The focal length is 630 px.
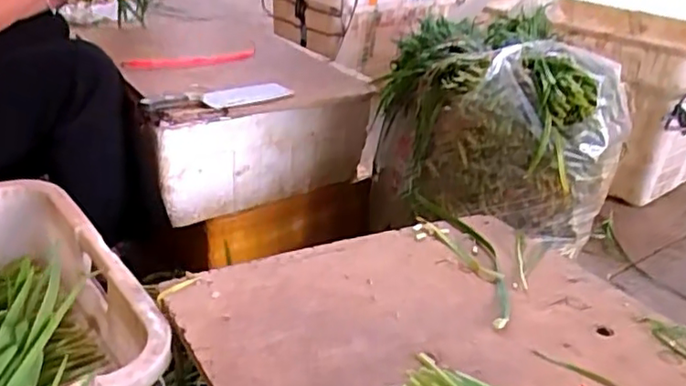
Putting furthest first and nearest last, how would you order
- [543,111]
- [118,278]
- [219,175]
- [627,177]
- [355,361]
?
1. [627,177]
2. [219,175]
3. [543,111]
4. [118,278]
5. [355,361]

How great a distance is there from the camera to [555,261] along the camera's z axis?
84.5 cm

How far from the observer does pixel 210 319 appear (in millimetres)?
648

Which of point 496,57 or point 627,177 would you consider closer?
point 496,57

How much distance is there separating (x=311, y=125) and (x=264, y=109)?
119 mm

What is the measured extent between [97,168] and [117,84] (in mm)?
174

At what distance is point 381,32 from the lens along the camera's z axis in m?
2.091

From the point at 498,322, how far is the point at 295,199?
0.687 metres

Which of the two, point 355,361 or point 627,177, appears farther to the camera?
point 627,177

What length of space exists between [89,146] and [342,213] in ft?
1.750

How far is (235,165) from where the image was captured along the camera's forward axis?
118.4cm

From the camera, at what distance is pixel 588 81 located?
0.972 metres

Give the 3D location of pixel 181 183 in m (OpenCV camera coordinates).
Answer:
(-0.291, -0.016, 1.122)

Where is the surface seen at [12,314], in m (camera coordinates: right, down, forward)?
(-0.243, 0.089, 0.455)

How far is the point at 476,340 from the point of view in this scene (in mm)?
659

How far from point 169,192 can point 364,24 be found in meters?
1.111

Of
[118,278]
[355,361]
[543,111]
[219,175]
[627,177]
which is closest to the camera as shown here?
[355,361]

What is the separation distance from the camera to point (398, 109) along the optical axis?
44.79 inches

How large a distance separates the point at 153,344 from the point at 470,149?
0.584 metres

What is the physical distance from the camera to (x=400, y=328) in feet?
2.196

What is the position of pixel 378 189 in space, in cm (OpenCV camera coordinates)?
(6.7, -0.7, 118.0)

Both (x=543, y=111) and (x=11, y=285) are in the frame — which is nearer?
(x=11, y=285)

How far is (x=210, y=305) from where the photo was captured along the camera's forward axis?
0.670m
